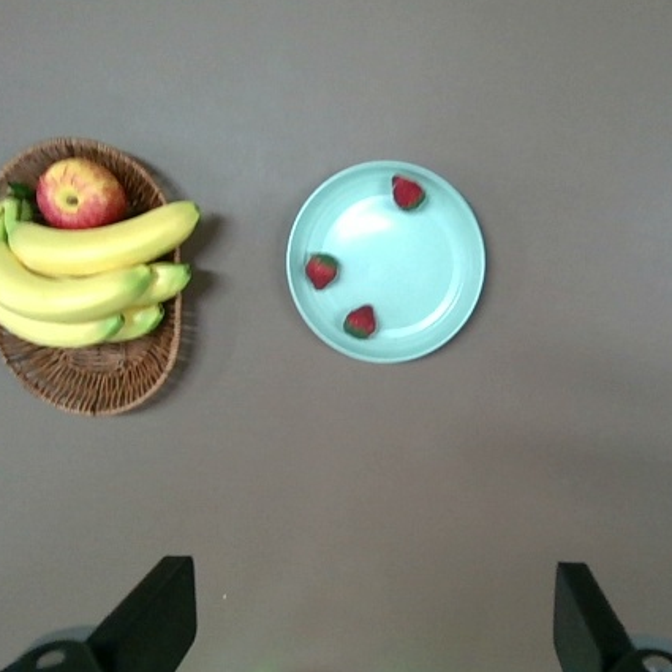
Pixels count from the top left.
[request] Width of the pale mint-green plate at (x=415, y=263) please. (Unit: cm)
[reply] 19.9 cm
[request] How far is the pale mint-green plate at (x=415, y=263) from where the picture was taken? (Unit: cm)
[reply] 63.2 cm
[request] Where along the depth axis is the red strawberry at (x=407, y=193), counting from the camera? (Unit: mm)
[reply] 596 mm
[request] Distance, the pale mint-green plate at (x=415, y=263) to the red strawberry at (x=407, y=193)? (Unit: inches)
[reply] 2.8 in
